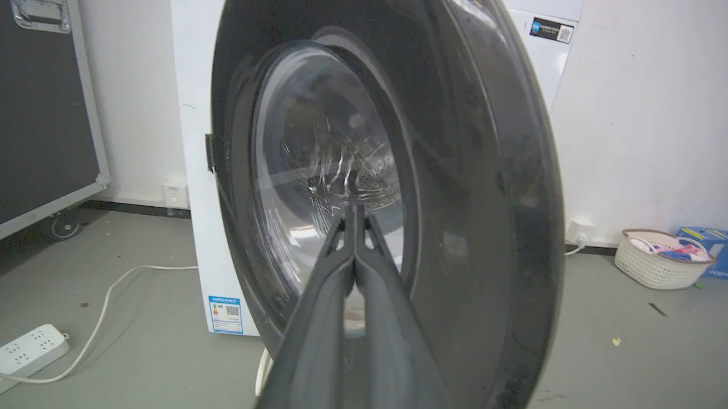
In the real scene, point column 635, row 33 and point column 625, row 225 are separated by 75.7 centimetres, point to point.
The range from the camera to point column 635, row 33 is 84.2 centimetres.
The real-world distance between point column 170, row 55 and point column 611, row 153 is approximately 162.2 centimetres.
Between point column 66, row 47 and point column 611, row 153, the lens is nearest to point column 66, row 47.
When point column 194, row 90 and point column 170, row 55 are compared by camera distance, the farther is point column 170, row 55.
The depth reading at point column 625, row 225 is 113.6 centimetres.
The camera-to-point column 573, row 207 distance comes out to 110.8 centimetres.
